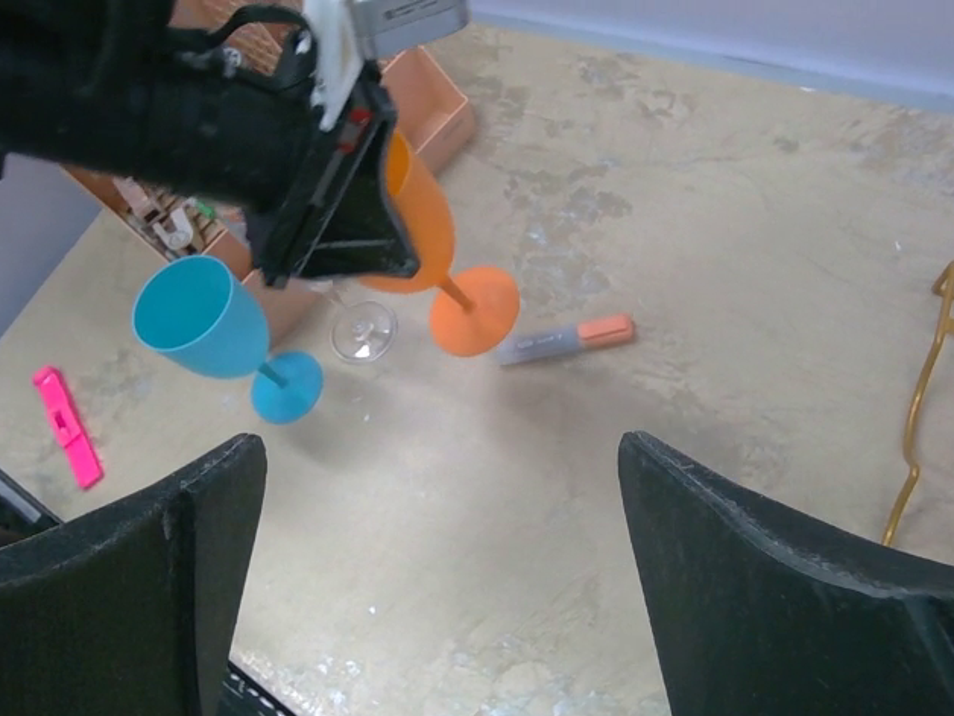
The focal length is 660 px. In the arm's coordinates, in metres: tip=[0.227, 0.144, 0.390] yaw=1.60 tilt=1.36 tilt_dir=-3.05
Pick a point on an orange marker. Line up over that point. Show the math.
Orange marker: at (599, 333)
Where the gripper would land: (593, 618)
Offset right in the picture: about 0.030 m
Offset up in the picture: about 0.222 m
Picture right, in the arm's axes = (cos(yaw), sin(yaw)) = (cos(1.60), sin(1.60)) = (-0.029, 1.000)
Picture up, in the arm's axes = (-sin(yaw), cos(yaw)) = (-1.000, -0.029)
Move = offset right * picture right + offset up * picture up = 0.030 * (-0.029, 1.000) + 0.222 * (-1.000, -0.029) = (-0.223, 0.024) m
New position = tip + move = (0.227, 0.144) + (-0.223, 0.024) = (0.004, 0.168) m
Distance to move = sqrt((-0.223)^2 + 0.024^2) = 0.224 m
Lined up already (within 0.02 m)? 0.224 >= 0.02, so no
